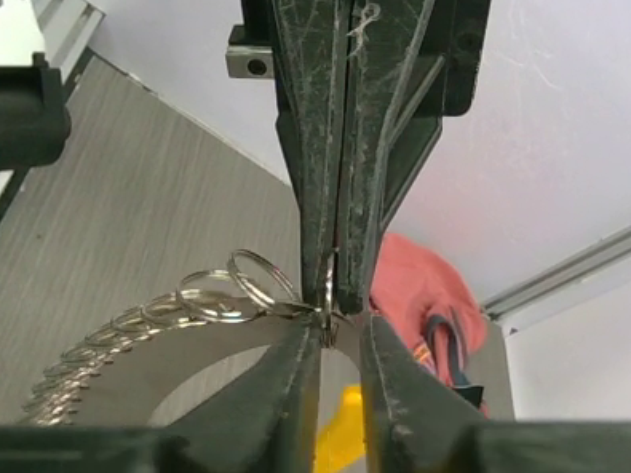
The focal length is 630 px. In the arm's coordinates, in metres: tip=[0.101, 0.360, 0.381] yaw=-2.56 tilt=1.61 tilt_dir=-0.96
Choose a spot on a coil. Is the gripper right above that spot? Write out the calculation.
Coil: pixel (190, 306)
Going straight down, the gripper lands at: (338, 328)
Offset right in the picture ≈ -0.028 m
Offset up in the picture ≈ 0.003 m
Picture right, in the arm's axes = (cos(yaw), sin(yaw)) = (cos(-2.56), sin(-2.56)) = (-0.836, -0.549)
Picture up, in the arm's axes = (-sin(yaw), cos(yaw)) = (0.549, -0.836)
Move = offset right × picture right + offset up × picture up = -0.028 × (-0.836, -0.549) + 0.003 × (0.549, -0.836) = (0.025, 0.013) m
Target = tip + move = (0.101, 0.360) + (0.025, 0.013) = (0.126, 0.373) m
Length of the move = √(0.025² + 0.013²) = 0.028 m
Lined up (within 0.02 m)? 0.028 ≥ 0.02, so no
